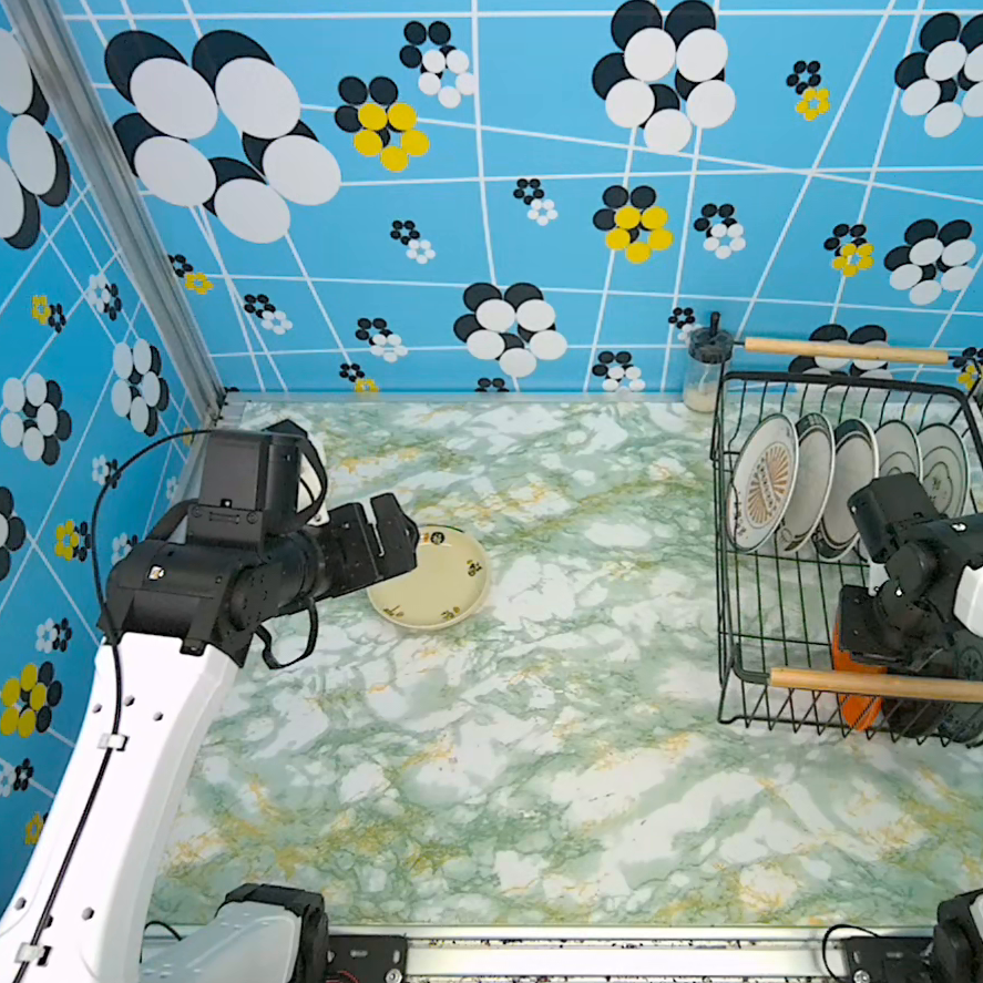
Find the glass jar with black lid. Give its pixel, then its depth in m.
(710, 345), 1.153 m
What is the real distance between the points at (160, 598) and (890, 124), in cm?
91.5
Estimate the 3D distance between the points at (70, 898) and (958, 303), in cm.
117.9
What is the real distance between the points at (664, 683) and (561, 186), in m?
0.612
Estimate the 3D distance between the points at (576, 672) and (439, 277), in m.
0.553
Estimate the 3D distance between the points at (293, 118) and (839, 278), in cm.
72.7
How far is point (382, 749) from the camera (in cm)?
89.5
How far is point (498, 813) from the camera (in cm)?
85.2
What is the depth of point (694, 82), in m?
0.913
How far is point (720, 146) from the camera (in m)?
0.970
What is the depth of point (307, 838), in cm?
83.6
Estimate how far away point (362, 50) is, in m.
0.885
